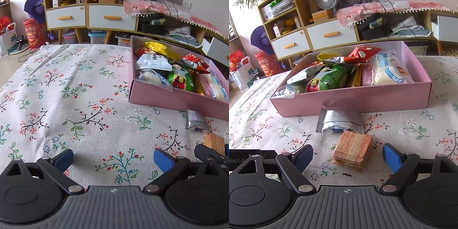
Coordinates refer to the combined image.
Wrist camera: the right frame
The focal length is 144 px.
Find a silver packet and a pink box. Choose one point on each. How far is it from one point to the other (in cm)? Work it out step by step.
Silver packet: pixel (340, 120), depth ≈ 19.0 cm
Pink box: pixel (353, 98), depth ≈ 19.5 cm
Gap in the image plane ≈ 3.5 cm
Depth gap = 19.5 − 19.0 = 0.5 cm
Total distance = √(gap in the image plane² + depth gap²) = √(3.5² + 0.5²) = 3.5 cm
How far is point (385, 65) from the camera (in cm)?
21.4
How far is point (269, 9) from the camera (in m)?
0.831
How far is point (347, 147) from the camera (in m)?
0.150
